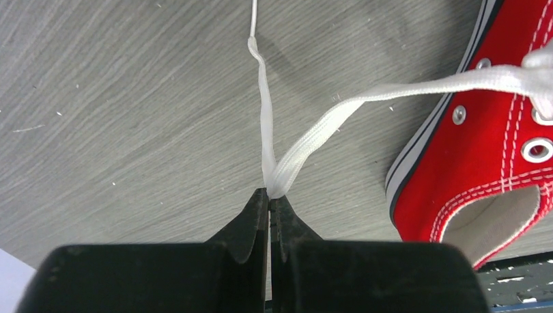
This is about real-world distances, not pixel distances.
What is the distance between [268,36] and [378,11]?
58 mm

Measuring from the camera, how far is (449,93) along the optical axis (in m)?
0.141

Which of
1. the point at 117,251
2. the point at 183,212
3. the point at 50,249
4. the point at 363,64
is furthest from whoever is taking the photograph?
the point at 50,249

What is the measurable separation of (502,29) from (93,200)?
329 millimetres

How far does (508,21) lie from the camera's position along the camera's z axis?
0.111 meters

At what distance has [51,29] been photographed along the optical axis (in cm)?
18.2

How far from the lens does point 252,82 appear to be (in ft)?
0.598

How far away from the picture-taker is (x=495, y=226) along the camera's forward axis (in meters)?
0.149

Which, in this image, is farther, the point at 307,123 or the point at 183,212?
the point at 183,212

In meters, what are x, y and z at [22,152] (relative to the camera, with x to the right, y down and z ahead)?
(-0.227, -0.004, 0.257)

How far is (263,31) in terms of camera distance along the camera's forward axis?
163 mm

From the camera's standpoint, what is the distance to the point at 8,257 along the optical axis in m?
0.394

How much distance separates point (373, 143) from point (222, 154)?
0.355ft

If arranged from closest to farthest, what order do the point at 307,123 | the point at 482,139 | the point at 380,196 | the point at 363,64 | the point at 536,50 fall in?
the point at 536,50 < the point at 482,139 < the point at 363,64 < the point at 307,123 < the point at 380,196

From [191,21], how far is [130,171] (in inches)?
5.68

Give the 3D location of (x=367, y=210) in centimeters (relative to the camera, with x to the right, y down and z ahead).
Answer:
(7.2, 4.2, 23.3)

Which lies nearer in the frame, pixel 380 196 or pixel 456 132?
pixel 456 132

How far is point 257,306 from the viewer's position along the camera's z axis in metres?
0.065

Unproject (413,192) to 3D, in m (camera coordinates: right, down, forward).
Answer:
(0.077, 0.020, 0.165)

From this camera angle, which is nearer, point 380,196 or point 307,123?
point 307,123

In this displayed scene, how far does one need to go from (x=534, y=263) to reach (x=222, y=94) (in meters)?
0.279

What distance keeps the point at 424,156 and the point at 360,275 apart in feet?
0.476

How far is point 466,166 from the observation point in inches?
5.05
